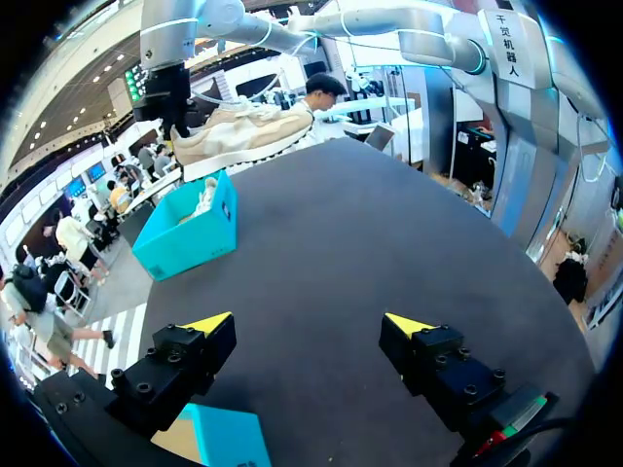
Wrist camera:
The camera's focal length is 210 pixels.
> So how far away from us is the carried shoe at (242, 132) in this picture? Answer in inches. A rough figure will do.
12 inches
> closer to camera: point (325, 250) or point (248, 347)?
point (248, 347)
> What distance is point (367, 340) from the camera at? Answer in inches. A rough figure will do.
11 inches
